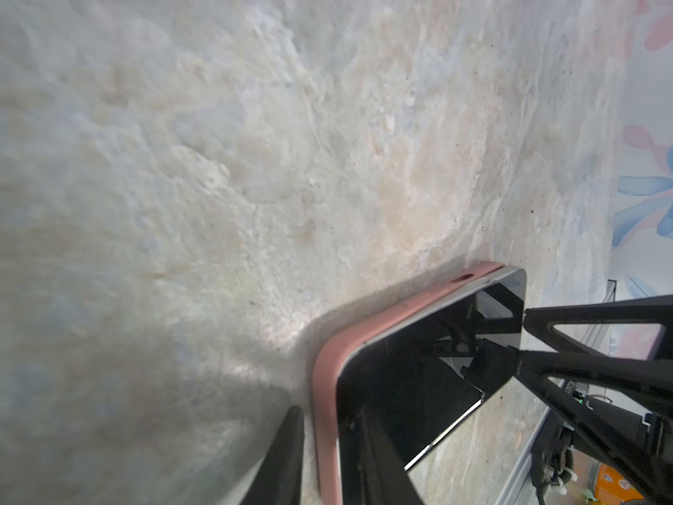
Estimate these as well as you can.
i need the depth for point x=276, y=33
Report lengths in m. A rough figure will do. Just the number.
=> 0.09
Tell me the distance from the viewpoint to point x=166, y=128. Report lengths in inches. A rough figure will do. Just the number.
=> 3
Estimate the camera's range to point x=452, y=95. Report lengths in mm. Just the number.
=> 149
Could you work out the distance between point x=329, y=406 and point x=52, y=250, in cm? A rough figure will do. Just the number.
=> 9
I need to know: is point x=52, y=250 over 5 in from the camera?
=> Nope.
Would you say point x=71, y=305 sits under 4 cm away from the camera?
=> Nope.
